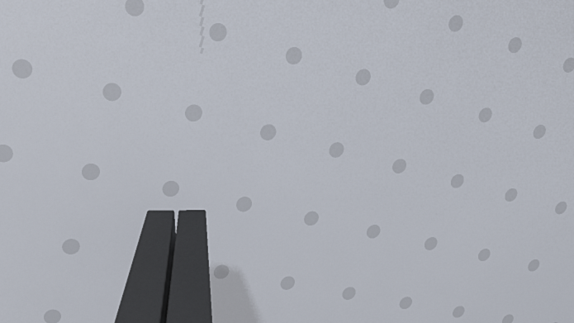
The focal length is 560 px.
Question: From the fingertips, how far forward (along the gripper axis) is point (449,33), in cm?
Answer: ~3.4 cm

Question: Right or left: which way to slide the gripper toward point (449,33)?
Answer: right

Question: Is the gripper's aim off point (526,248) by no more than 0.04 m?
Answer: no

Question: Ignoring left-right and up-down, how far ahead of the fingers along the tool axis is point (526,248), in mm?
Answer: ~29 mm

